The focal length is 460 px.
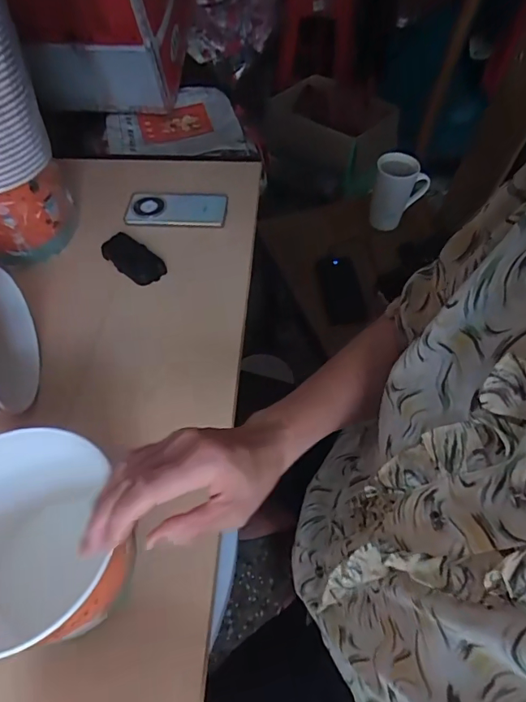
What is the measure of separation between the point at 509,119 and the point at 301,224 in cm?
50.5

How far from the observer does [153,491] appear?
29.1 centimetres

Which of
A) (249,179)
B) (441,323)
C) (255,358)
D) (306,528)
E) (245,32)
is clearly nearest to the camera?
(441,323)

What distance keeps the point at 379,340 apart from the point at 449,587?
9.77 inches

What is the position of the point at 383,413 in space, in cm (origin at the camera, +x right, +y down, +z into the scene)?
(9.7, 5.0, 37.0)

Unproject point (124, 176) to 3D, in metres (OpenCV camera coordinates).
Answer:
(-0.246, -0.309, 0.812)

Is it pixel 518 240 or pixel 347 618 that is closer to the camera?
pixel 518 240

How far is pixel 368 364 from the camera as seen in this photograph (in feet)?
1.435

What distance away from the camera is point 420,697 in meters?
0.270

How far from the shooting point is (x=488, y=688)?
0.758ft

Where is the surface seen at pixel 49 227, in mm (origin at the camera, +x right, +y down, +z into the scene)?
(-315, -183, 677)

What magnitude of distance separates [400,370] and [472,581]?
0.509 ft

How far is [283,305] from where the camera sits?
47.87 inches

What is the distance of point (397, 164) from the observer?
1014mm

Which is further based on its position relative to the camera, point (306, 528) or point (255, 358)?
point (255, 358)

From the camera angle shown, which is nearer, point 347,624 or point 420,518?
point 420,518

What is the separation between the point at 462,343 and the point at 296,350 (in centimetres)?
97.4

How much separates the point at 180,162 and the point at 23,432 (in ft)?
2.081

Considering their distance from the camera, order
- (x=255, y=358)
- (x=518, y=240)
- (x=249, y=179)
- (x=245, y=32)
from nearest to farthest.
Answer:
(x=518, y=240) < (x=249, y=179) < (x=255, y=358) < (x=245, y=32)

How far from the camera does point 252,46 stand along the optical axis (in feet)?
5.430

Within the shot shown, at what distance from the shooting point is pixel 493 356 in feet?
0.936

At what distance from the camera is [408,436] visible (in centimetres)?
33.1

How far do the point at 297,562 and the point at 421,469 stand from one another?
0.246m
